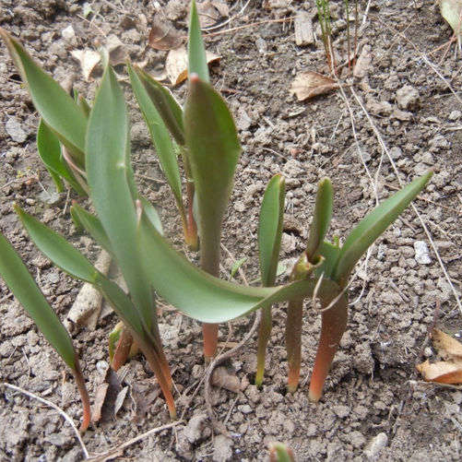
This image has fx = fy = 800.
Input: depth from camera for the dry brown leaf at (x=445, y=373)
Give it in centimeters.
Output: about 38 cm
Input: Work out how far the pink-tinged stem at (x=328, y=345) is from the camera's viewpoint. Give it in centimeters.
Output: about 35 cm
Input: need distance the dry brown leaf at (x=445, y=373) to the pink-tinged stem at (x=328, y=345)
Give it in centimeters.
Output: about 7 cm
